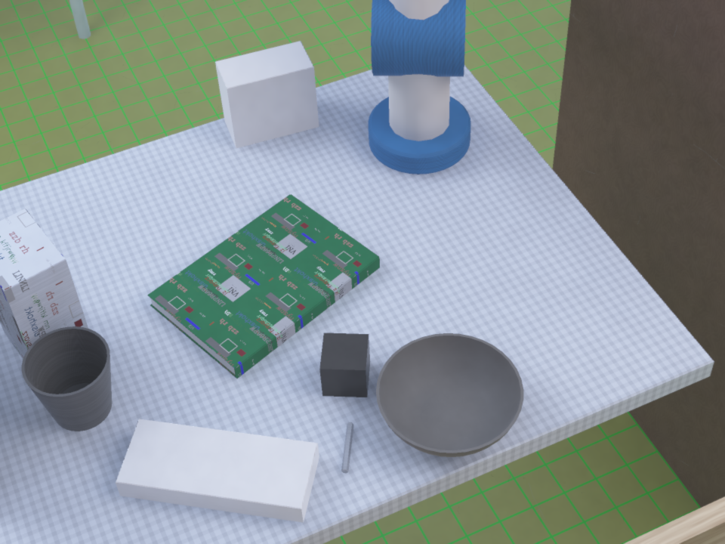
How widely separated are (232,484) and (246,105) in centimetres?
52.4

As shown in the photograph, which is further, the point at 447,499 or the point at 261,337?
the point at 447,499

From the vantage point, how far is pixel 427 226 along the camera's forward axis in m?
1.451

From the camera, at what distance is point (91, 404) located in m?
1.236

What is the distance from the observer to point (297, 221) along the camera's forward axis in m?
1.438

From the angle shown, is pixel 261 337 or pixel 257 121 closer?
pixel 261 337

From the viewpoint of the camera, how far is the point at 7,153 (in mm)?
2529

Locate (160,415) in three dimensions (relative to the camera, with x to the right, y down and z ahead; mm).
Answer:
(-214, 151, 1282)

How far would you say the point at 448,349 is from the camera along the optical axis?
1.288 metres

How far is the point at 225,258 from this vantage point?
1.403 meters

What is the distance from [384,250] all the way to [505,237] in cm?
14.4

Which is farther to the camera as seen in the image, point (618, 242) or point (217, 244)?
point (618, 242)

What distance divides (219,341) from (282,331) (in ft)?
0.226

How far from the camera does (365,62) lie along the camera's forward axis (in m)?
2.685

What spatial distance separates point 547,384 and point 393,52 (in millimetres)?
416

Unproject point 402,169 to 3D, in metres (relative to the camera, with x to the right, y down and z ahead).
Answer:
(0.050, -0.127, 1.504)

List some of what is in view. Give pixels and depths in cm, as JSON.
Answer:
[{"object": "cube", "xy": [345, 365], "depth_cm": 125.7}]

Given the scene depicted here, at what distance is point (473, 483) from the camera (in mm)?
1961
